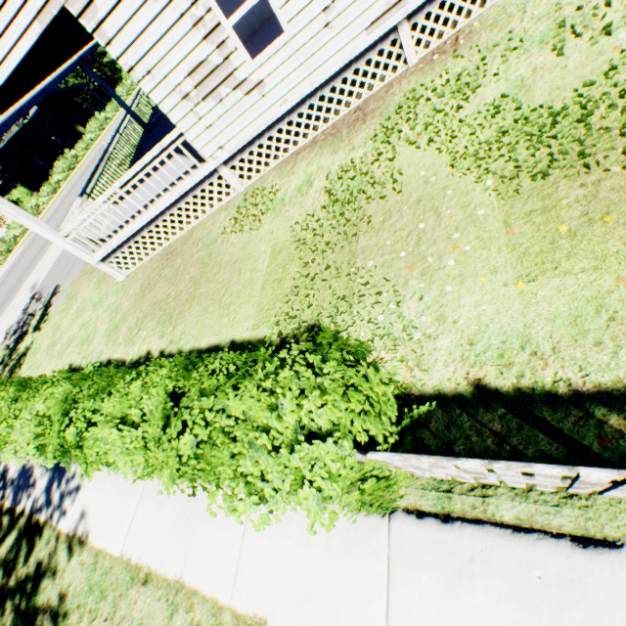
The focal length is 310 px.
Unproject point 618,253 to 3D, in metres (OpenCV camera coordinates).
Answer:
(3.07, -0.59, 3.14)

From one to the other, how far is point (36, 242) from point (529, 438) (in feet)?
104

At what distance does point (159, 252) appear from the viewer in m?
9.60

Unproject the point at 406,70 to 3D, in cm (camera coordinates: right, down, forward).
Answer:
(210, -545, 704)

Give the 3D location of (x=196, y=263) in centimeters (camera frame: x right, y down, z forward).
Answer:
(-297, -126, 796)

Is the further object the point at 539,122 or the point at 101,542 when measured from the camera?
the point at 101,542

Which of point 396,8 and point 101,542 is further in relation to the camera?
point 396,8

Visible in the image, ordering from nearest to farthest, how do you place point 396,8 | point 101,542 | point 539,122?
point 539,122
point 101,542
point 396,8

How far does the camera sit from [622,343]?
2.79 metres

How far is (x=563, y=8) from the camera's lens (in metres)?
5.29

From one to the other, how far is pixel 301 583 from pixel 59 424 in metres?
3.53

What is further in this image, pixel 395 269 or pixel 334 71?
pixel 334 71

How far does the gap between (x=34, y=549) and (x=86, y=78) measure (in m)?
77.2

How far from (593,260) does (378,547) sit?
3.58 metres

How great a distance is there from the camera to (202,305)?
22.4ft

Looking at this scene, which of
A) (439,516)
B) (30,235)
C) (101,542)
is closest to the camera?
(439,516)

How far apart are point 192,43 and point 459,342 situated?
7.36 metres

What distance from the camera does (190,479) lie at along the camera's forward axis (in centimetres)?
217

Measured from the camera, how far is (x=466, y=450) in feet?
9.92

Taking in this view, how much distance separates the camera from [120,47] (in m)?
6.00

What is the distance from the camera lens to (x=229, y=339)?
5.77 meters

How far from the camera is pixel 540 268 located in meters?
3.47

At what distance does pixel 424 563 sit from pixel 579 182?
4.43 meters
